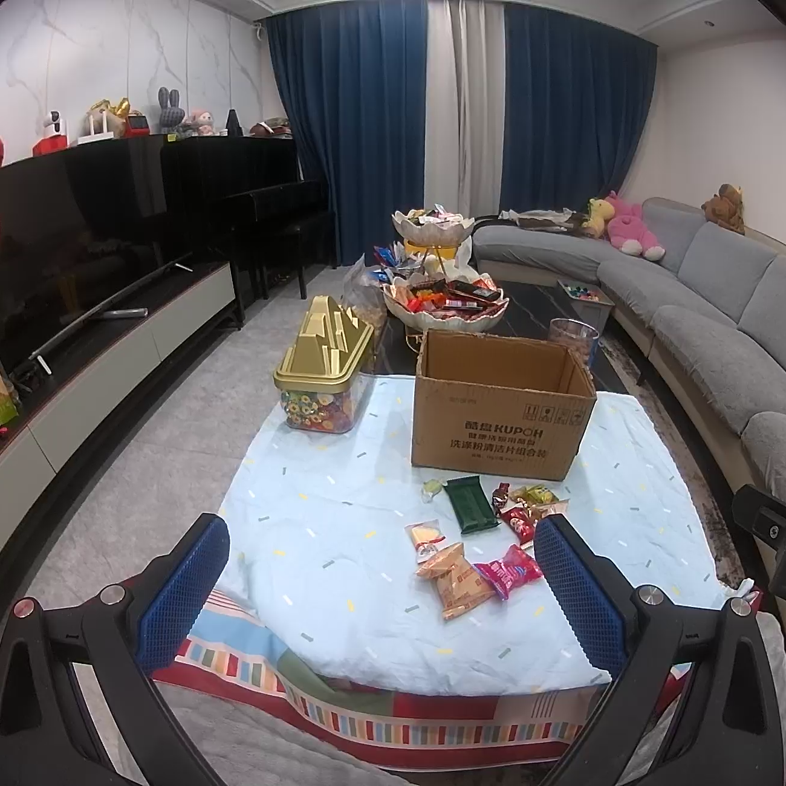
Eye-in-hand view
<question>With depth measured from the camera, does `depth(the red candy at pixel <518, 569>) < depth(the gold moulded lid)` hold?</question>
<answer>yes</answer>
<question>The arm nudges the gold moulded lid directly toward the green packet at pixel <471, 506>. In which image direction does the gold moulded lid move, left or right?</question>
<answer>right</answer>
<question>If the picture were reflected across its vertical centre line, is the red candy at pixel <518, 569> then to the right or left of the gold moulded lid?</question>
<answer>left</answer>
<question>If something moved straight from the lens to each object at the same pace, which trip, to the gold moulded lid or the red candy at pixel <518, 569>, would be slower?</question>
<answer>the gold moulded lid</answer>
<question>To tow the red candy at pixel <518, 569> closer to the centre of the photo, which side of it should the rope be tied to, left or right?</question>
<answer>left</answer>
